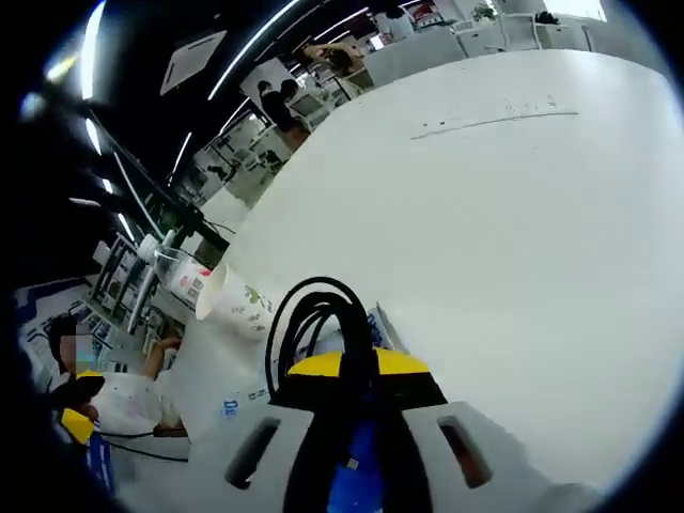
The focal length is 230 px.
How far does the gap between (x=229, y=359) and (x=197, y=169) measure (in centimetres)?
560.5

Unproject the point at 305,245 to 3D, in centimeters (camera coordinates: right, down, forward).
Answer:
(-6.3, -0.8, 30.0)

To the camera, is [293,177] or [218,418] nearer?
[218,418]

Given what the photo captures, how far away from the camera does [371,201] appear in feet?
0.90

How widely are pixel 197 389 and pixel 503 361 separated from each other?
400 mm

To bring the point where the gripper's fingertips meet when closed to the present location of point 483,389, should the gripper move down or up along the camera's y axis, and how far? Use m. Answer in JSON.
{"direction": "down", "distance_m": 0.027}

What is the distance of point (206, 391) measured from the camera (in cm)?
23.0

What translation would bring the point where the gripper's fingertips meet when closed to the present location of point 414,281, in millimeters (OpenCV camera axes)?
(38, -31, 48)

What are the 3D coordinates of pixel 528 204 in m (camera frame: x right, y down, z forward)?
(0.152, -0.040, 0.148)

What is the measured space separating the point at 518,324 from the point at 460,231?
0.309ft

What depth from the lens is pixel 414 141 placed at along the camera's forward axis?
0.31 metres

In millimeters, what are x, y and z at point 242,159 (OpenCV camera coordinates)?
(-2239, -1854, 3941)

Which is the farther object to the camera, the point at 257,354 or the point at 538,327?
the point at 257,354

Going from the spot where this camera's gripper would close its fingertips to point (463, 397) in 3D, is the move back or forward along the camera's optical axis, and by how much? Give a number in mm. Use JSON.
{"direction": "back", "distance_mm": 24}

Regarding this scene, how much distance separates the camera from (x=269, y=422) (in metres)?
0.05

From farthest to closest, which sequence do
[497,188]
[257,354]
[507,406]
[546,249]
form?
1. [257,354]
2. [497,188]
3. [546,249]
4. [507,406]

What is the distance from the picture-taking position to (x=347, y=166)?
38.3 centimetres

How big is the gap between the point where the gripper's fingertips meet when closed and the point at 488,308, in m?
0.08

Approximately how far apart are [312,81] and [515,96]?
3743 mm

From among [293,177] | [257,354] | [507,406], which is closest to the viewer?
[507,406]

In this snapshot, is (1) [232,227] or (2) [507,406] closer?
(2) [507,406]

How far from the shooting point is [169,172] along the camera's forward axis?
3.76m

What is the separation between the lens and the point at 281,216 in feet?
1.36

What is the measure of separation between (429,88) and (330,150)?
317 mm

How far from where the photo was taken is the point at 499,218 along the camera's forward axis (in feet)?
0.52

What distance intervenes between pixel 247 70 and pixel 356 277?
17.931ft

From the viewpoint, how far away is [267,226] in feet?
1.41
